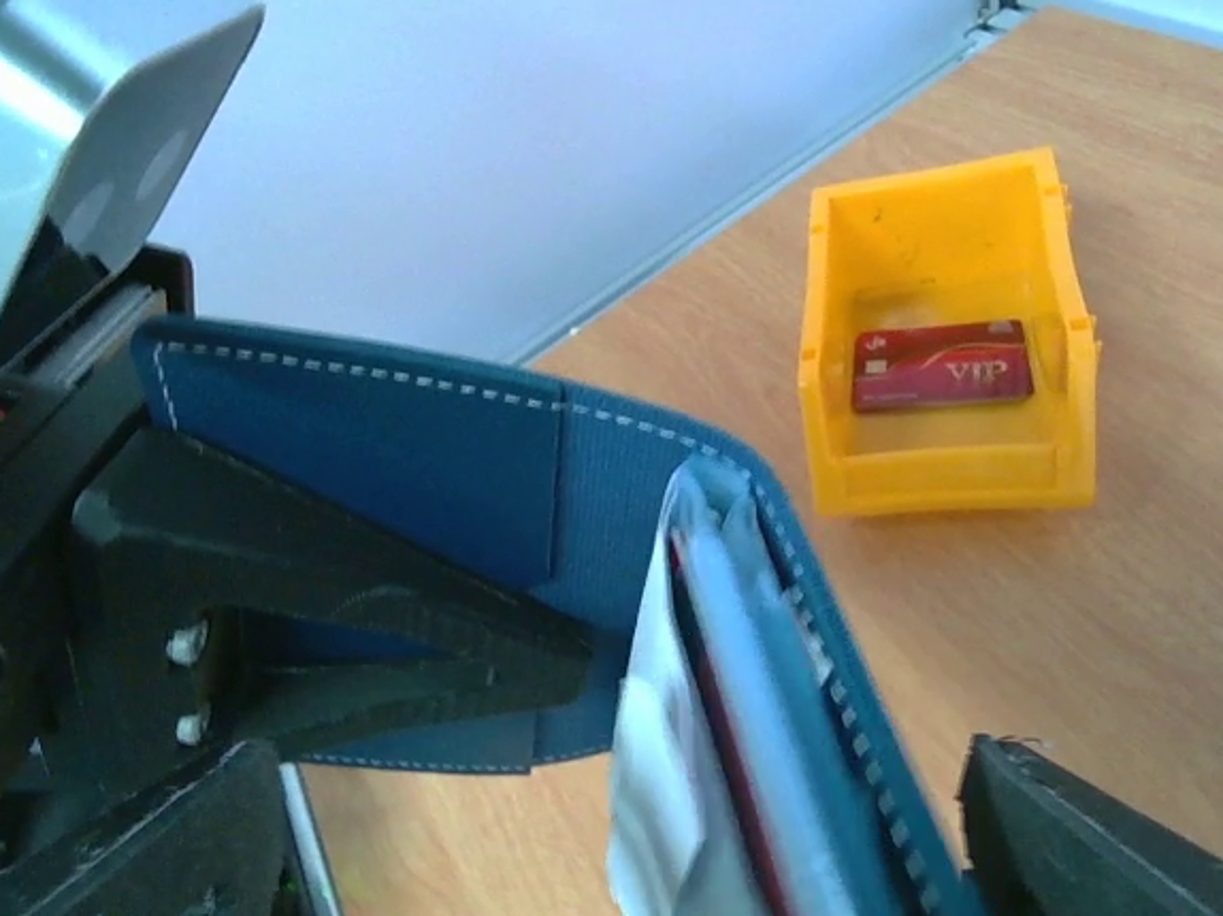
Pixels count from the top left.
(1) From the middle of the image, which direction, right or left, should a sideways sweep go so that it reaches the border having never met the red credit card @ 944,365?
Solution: left
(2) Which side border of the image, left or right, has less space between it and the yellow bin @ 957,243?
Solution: right
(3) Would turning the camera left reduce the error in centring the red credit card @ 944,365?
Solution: no
